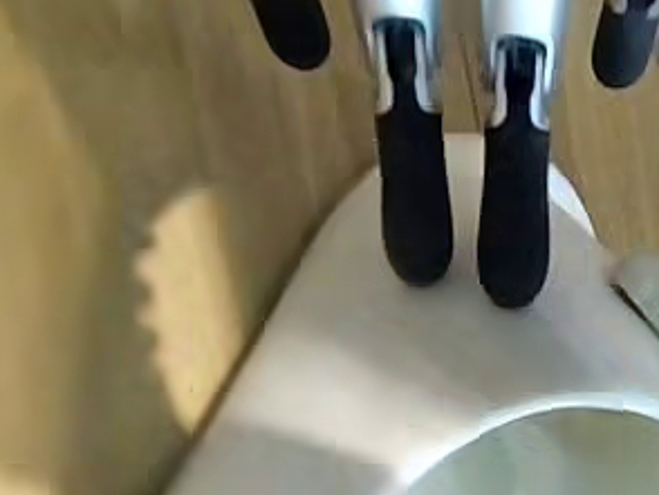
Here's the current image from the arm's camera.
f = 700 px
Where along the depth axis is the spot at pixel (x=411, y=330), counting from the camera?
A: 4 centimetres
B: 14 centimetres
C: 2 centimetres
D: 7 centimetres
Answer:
B
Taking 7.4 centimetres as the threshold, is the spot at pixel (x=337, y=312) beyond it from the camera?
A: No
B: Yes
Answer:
B
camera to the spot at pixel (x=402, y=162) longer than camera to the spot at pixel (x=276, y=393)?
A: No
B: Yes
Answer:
A
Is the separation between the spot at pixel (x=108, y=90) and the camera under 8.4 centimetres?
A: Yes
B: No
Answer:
B
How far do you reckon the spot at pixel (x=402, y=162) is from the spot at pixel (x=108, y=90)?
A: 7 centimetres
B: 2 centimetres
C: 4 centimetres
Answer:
A
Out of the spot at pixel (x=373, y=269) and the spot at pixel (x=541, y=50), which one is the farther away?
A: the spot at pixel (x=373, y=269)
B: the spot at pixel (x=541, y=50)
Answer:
A
